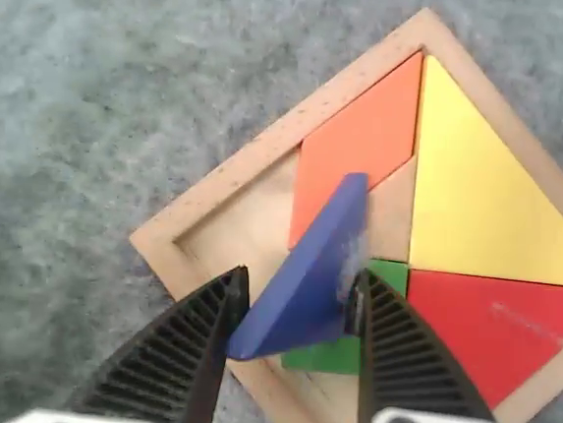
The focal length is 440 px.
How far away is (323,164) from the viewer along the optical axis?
0.144m

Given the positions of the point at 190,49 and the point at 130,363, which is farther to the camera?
the point at 190,49

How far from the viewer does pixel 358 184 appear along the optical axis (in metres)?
0.138

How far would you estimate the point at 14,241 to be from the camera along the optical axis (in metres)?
0.142

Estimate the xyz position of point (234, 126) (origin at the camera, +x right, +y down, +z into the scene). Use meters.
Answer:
(-0.016, -0.029, 0.149)

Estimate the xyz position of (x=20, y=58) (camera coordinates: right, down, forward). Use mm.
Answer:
(-89, -52, 149)

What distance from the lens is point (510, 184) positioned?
0.476 ft

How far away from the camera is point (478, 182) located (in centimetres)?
14.5

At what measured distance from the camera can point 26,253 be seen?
0.467 feet

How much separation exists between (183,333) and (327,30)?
0.110 meters

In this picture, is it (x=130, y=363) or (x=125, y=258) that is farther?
(x=125, y=258)

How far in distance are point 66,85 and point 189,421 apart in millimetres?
119

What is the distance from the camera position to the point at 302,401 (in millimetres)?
140

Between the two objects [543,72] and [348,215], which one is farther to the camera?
[543,72]

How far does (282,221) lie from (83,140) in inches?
2.83

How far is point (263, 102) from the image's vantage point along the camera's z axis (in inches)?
5.90

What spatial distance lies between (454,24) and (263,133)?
0.077 metres

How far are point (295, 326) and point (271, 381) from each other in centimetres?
3.9

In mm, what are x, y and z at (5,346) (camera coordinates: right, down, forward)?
(-87, 42, 139)

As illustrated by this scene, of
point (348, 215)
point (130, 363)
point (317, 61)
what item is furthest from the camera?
point (317, 61)

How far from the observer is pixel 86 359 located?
140 mm

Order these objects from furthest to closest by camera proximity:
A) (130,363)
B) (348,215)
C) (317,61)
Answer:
(317,61) → (348,215) → (130,363)

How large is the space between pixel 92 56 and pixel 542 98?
0.155m
